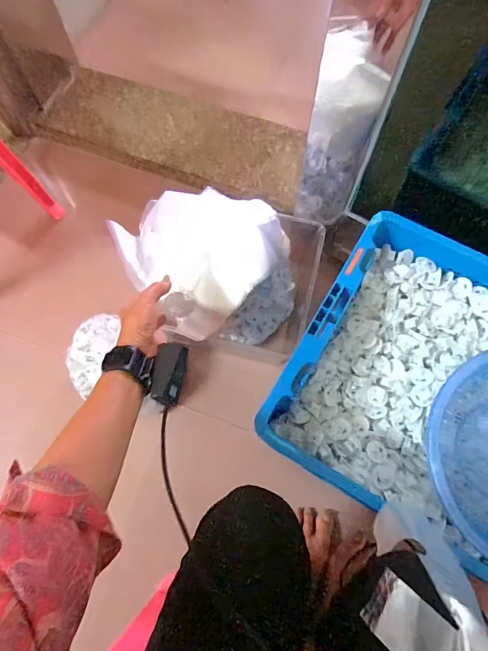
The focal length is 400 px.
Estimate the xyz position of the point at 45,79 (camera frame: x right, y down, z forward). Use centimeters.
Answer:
(-52.2, -64.5, 104.3)

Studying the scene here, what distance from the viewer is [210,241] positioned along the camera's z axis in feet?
2.085

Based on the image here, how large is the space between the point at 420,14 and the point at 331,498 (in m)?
0.769

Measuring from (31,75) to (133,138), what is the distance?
0.311 m

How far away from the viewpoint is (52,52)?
103.2 centimetres

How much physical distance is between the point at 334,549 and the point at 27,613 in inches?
23.18

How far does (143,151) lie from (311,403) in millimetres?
770

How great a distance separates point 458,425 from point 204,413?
18.17 inches

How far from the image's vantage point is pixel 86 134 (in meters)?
1.031

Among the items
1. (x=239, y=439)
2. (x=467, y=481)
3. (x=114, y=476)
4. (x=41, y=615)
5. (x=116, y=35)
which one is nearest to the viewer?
(x=41, y=615)

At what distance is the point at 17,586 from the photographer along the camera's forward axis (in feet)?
0.800

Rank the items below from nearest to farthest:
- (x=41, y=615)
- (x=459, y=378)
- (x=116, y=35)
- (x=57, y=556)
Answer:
(x=41, y=615)
(x=57, y=556)
(x=459, y=378)
(x=116, y=35)

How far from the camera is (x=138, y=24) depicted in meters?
1.115

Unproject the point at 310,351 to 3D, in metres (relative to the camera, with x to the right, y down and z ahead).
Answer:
(0.090, 0.035, 0.536)

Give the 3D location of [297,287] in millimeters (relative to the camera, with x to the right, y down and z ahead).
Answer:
(121, -86, 906)

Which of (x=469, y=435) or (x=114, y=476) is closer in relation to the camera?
(x=114, y=476)

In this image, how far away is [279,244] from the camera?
2.247ft

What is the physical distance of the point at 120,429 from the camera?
402 mm

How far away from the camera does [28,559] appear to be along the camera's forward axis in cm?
26.1

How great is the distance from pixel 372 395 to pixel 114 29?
3.881 ft

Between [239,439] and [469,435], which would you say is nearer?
[469,435]

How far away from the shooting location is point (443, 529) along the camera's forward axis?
1.818 ft

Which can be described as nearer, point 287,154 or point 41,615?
point 41,615
